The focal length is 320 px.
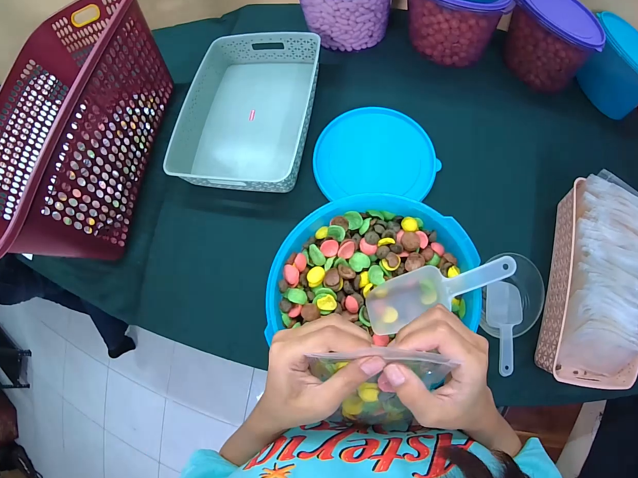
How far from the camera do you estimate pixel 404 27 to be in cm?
54.9

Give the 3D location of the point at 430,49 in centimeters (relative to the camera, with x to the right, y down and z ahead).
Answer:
(22.0, -36.6, 50.7)

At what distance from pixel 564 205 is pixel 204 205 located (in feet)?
2.08

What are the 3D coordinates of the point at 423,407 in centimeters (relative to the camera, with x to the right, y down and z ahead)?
(6.6, 10.7, 17.2)

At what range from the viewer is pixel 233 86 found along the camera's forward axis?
583mm

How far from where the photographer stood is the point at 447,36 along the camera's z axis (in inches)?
17.81

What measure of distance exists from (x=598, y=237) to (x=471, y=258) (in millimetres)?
285

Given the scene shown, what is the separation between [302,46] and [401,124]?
0.25m

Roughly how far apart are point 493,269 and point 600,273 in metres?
0.26

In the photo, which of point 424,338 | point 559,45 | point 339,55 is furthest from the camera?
point 339,55

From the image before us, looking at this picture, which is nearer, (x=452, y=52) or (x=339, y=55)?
(x=452, y=52)

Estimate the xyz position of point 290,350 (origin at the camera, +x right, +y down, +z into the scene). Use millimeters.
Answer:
(-18, 70, 190)

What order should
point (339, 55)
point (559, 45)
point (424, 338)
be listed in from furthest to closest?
point (339, 55), point (559, 45), point (424, 338)

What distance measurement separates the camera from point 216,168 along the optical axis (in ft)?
1.74

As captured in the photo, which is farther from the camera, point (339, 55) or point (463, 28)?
point (339, 55)

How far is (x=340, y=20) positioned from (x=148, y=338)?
145.3 centimetres

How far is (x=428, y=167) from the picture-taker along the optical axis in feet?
1.58

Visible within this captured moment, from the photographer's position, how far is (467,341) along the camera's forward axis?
17.3 cm

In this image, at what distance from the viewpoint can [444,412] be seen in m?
0.17

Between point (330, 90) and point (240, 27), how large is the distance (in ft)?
1.13

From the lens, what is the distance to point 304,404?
189 mm

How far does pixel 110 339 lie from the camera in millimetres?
1098
